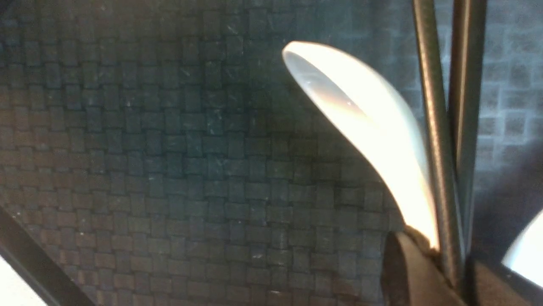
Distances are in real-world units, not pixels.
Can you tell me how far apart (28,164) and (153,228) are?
78mm

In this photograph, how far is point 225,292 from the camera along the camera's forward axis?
0.198m

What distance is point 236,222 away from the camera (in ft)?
0.623

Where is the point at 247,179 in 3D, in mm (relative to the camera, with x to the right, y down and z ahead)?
(-15, 9, 185)

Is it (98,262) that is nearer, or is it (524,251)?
(524,251)

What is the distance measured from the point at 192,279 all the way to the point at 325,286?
69 millimetres

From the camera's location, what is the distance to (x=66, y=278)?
21.5 cm

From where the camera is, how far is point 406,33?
16.1 cm

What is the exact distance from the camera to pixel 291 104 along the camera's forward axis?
175mm

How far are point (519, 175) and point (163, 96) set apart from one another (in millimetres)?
163

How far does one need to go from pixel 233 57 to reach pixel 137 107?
55 millimetres

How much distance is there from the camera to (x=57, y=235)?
0.212 meters

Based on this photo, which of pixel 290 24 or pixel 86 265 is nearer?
pixel 290 24

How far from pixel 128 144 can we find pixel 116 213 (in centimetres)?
3.8

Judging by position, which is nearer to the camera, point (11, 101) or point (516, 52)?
point (516, 52)

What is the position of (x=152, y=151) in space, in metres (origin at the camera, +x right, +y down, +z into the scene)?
(-0.064, -0.005, 0.192)

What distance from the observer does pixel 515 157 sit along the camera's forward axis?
0.160m

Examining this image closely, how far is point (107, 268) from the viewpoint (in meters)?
0.210

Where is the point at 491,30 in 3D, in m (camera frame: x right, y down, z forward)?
(0.084, -0.051, 0.153)

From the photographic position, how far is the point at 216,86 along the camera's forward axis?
0.180 meters

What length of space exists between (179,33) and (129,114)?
1.85 inches
